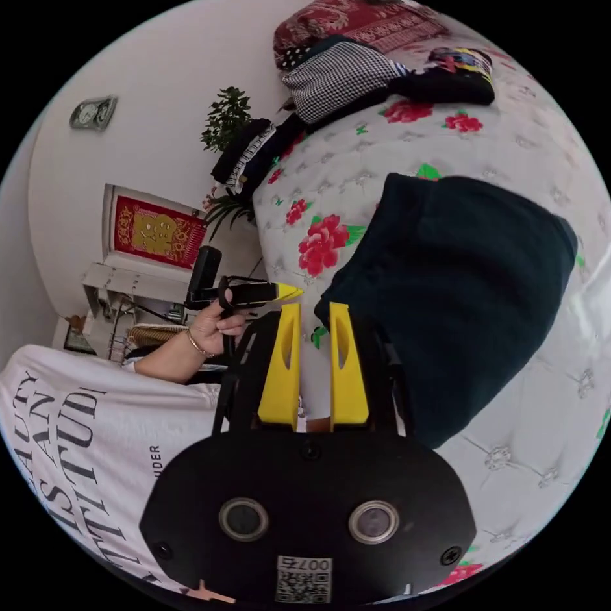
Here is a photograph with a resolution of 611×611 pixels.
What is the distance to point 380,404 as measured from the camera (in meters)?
0.060

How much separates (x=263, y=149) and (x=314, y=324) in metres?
0.712

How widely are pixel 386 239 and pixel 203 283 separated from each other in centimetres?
27.3

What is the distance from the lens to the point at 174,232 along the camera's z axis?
4.810 feet

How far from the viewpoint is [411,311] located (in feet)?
0.591

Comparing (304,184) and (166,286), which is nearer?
(304,184)

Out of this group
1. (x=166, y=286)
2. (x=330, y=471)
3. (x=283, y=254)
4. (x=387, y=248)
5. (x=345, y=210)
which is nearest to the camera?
(x=330, y=471)

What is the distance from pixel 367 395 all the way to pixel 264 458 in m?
0.044

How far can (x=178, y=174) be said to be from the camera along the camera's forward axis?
3.153 feet

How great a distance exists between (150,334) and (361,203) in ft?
3.629

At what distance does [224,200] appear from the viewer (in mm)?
1191

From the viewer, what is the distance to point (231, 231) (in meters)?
1.678

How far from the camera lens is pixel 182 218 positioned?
4.608 ft

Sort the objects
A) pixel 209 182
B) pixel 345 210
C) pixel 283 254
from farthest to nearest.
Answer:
1. pixel 209 182
2. pixel 283 254
3. pixel 345 210

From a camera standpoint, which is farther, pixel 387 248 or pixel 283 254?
pixel 283 254

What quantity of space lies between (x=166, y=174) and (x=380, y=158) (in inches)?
59.95

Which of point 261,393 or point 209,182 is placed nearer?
point 261,393

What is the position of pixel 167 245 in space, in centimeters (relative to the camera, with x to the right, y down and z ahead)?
(-144.0, -63.3, 152.0)

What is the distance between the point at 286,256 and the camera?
0.403 m

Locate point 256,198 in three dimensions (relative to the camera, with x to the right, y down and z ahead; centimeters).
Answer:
(-19.6, -43.5, 65.2)

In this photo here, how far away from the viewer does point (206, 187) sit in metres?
1.128

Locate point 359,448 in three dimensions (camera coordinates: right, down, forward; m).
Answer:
(0.016, 0.042, 0.043)

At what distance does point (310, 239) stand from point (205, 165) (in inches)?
52.26
